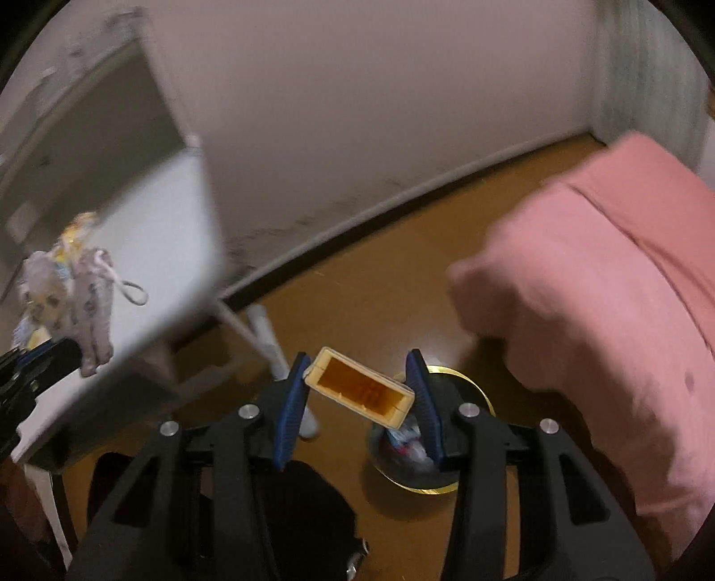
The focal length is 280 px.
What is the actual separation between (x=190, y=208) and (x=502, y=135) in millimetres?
1378

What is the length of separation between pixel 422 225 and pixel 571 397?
852 mm

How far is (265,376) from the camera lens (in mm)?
796

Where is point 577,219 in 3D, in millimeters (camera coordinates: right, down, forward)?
(455, -154, 423)

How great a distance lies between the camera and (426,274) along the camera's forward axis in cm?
92.6

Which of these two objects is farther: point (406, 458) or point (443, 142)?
point (443, 142)

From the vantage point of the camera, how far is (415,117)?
2.629ft

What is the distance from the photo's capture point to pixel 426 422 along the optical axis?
8.0cm

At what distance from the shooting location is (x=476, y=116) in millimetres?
904

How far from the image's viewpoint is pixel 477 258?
1.460 feet

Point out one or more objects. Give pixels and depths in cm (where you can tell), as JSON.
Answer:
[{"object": "brown floor", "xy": [380, 277], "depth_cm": 94.9}, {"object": "pink cover", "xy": [603, 291]}, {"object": "small open yellow carton box", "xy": [360, 391], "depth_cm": 9.2}]

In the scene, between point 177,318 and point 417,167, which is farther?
point 417,167

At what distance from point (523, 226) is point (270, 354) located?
2.310 ft

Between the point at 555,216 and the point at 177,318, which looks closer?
the point at 177,318

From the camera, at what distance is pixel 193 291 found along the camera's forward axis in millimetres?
161

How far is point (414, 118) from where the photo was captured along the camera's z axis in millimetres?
800

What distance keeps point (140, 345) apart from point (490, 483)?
211 millimetres

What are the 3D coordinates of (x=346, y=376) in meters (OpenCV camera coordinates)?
(-0.004, 0.029, 0.095)
